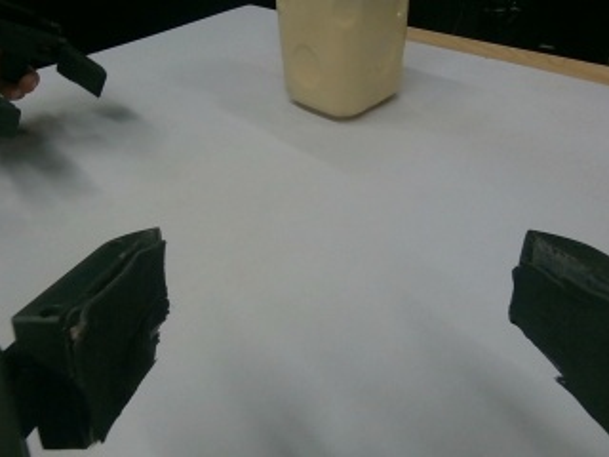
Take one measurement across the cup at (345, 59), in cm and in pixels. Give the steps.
Physical span ≈ 9.7 cm
Opposite edges: (282, 59), (402, 59)
Span in the image = 402 - 282 = 120 px
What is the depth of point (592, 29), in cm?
148.4
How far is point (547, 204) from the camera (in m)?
0.243
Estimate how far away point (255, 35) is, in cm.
52.2
